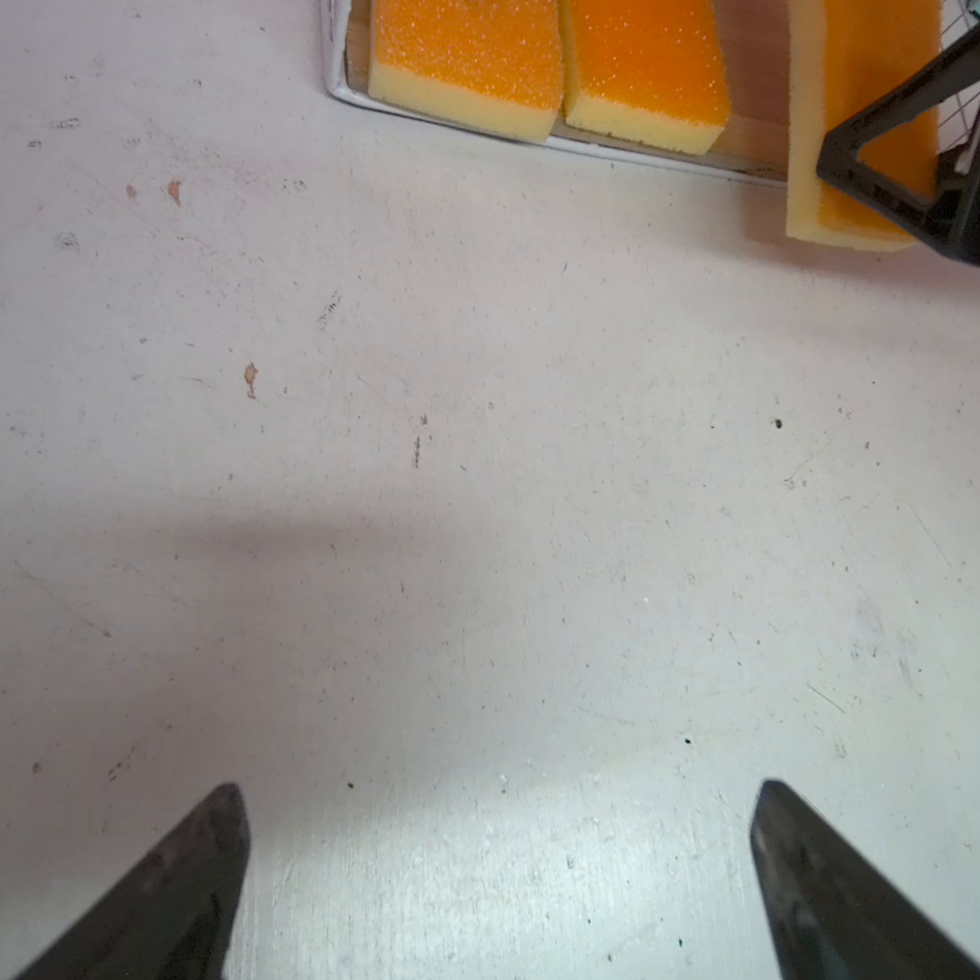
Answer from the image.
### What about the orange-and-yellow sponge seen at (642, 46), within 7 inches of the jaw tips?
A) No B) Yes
A)

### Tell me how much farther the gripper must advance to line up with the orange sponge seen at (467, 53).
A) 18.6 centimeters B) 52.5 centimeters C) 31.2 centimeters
A)

